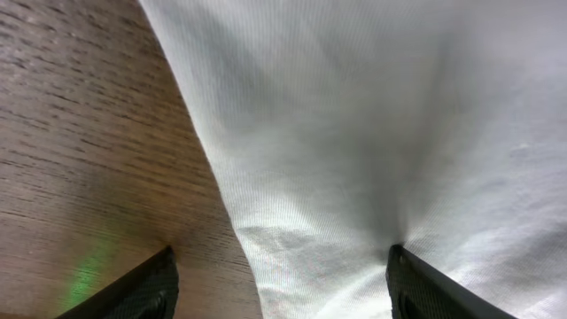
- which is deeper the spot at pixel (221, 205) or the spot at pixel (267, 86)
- the spot at pixel (221, 205)
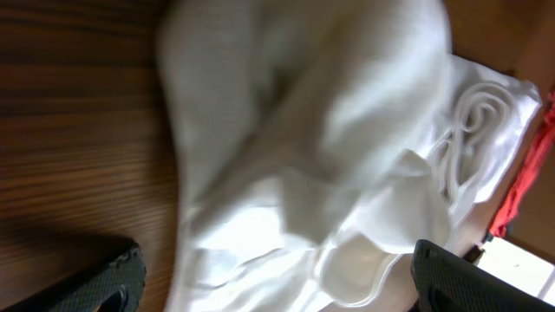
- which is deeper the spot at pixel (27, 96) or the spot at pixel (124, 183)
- the spot at pixel (124, 183)
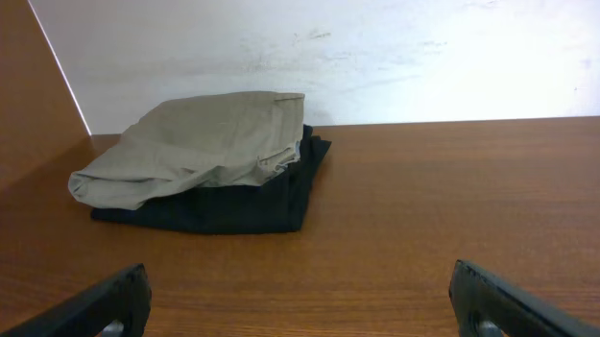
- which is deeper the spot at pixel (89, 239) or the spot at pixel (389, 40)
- the spot at pixel (389, 40)
